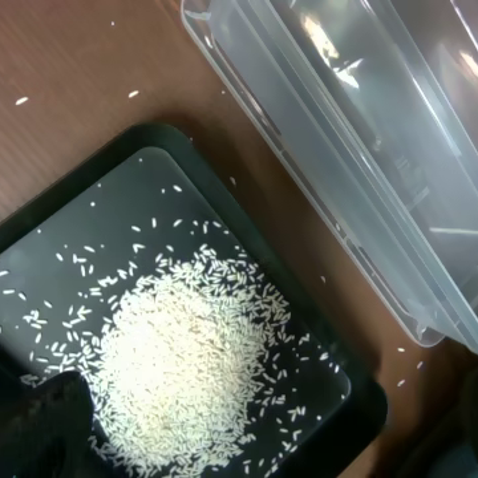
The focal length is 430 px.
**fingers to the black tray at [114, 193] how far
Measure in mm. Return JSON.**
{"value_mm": 222}

